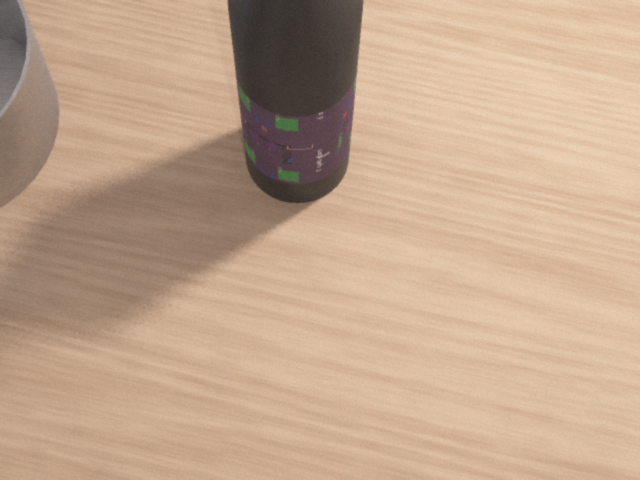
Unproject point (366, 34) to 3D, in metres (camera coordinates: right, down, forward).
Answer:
(0.041, -0.183, 0.948)

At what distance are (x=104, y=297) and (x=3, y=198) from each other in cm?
11.9

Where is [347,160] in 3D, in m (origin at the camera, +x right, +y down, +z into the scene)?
(0.023, -0.066, 0.880)

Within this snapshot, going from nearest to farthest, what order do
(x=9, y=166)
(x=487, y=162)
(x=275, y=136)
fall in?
(x=275, y=136)
(x=9, y=166)
(x=487, y=162)

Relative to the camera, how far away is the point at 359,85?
0.930m

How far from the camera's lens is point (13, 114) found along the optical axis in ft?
2.629

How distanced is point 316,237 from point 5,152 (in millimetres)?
255

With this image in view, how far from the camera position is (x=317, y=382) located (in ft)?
2.737

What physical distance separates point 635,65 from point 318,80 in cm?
37.1

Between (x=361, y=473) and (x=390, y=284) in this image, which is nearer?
(x=361, y=473)

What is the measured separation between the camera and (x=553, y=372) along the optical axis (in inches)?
33.07

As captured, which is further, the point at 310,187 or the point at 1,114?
the point at 310,187

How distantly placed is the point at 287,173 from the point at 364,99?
0.431ft

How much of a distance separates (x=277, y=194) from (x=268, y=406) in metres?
0.175

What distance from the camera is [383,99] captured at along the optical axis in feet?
3.035

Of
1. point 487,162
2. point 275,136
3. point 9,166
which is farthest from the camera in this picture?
point 487,162

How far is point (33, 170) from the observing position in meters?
0.883

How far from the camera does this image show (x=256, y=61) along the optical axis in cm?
68.9

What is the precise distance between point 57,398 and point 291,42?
0.349 meters

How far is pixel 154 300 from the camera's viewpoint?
85.7 cm

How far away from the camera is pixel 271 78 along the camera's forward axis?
700 millimetres

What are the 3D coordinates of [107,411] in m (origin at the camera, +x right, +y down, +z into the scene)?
(-0.165, 0.133, 0.824)

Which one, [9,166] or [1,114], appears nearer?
[1,114]
